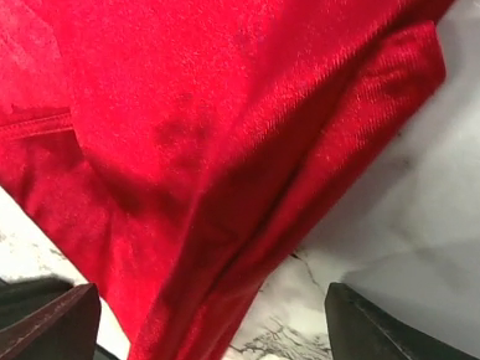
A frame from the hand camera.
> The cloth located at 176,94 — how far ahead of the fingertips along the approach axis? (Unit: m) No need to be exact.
0.05
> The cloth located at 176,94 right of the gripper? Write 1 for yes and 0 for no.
0
